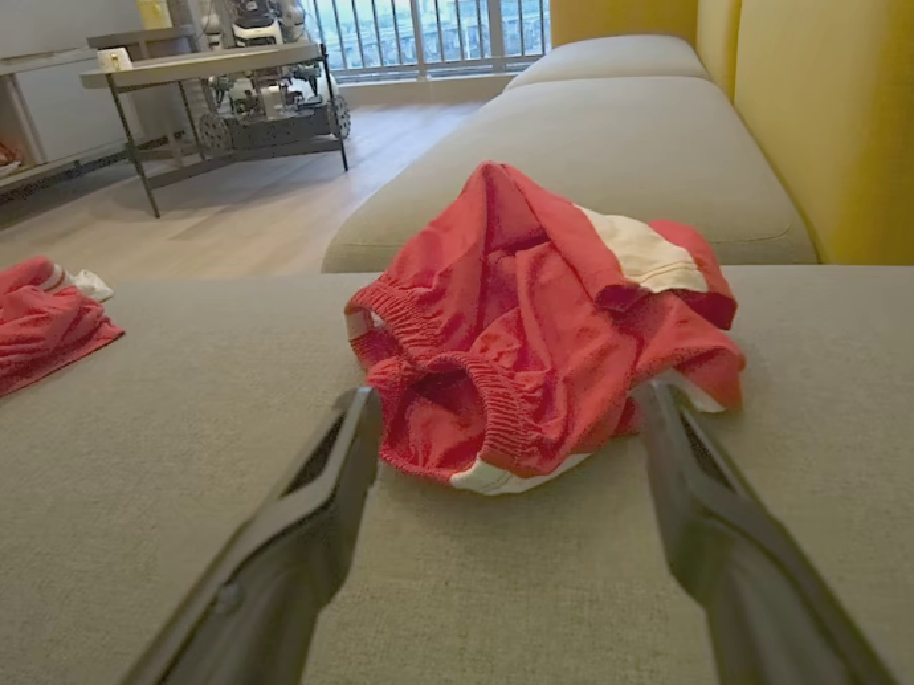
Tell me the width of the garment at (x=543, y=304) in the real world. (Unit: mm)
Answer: The garment at (x=543, y=304): about 193 mm.
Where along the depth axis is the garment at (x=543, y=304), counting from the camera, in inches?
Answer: It's 13.1 in away.
